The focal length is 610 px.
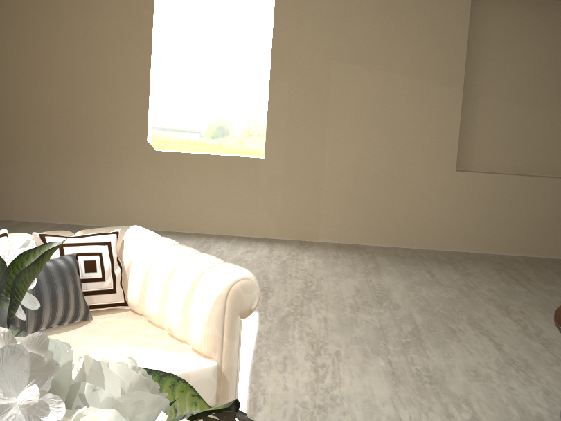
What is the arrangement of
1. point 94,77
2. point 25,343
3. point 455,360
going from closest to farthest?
point 25,343, point 455,360, point 94,77

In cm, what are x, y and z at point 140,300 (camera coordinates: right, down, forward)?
(-39, 25, 173)

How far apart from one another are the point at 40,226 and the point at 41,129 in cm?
73

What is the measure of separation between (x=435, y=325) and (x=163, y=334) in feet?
5.55

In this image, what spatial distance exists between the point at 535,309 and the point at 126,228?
236cm

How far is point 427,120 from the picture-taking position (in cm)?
456

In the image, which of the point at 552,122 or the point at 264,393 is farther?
the point at 552,122

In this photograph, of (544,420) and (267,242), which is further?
(267,242)

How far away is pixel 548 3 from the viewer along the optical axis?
456 centimetres

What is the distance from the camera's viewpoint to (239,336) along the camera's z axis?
151 cm

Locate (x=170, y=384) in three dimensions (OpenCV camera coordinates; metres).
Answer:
(-0.13, 0.20, 0.72)

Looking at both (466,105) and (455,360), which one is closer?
(455,360)

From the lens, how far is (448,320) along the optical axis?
9.92ft

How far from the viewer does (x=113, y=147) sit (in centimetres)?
460

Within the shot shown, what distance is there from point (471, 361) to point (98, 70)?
3.36 meters

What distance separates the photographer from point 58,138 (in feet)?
15.1

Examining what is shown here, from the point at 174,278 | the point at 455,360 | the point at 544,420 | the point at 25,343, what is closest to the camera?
the point at 25,343

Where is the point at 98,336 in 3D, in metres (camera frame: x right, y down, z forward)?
(-0.45, 0.31, 1.53)

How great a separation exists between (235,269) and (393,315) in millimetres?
1717

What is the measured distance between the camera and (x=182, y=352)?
150 centimetres

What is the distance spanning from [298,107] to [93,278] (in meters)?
3.08

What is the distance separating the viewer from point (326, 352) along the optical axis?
2496mm

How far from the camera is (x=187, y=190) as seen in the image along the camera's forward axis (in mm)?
4651
